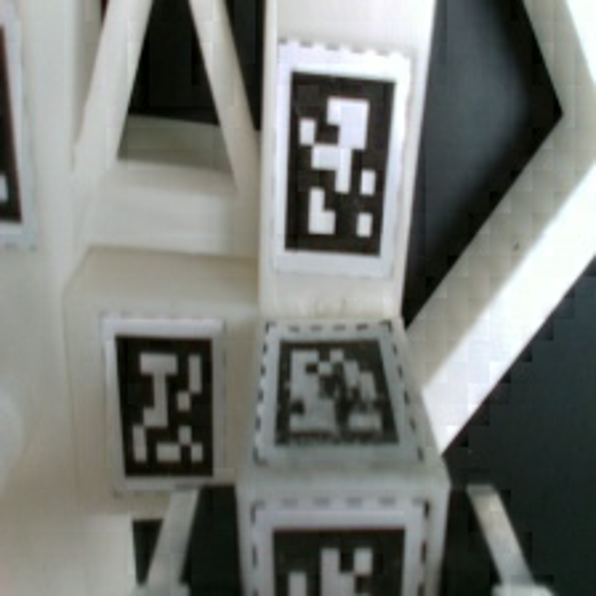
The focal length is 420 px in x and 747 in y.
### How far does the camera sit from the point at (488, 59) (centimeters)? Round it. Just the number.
18

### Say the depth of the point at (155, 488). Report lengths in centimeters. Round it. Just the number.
11

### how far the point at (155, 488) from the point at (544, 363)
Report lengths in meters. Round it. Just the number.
0.19

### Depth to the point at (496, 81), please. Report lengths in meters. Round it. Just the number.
0.18

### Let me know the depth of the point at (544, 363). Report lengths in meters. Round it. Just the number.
0.21

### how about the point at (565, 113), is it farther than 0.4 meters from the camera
No

